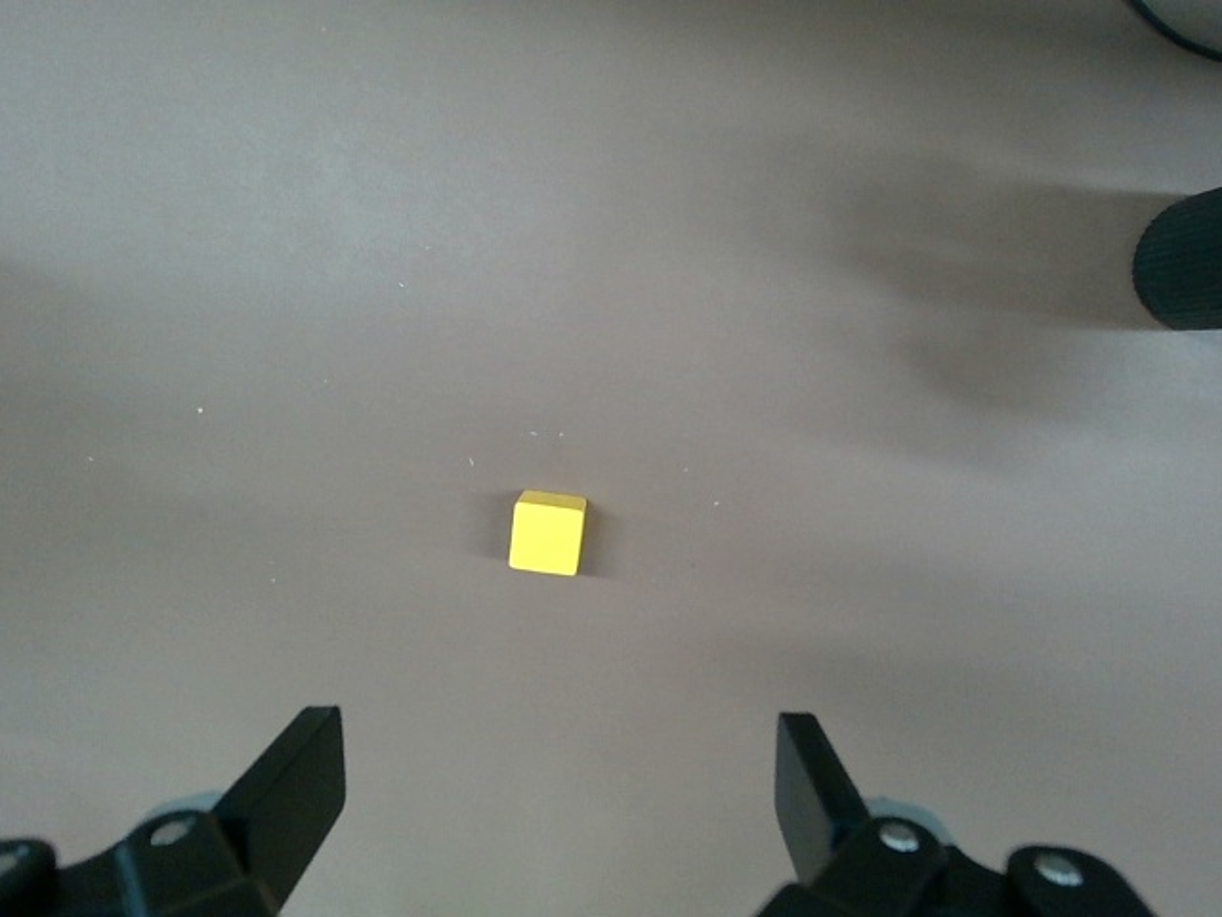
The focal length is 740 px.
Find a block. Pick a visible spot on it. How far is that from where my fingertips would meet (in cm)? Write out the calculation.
Where the fingertips would meet: pixel (567, 730), depth ≈ 16.4 cm
Block: pixel (548, 533), depth ≈ 53.6 cm
Forward = object depth − fingertip depth = 53.6 − 16.4 = 37.2 cm
Right of the fingertips ≈ -3.8 cm
Down from the fingertips ≈ -0.7 cm
Straight-line distance = √(forward² + right² + down²) = √(37.2² + (-3.8)² + (-0.7)²) = 37.4 cm
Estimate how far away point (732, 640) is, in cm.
58.8
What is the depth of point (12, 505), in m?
0.60
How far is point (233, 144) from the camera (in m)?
0.54
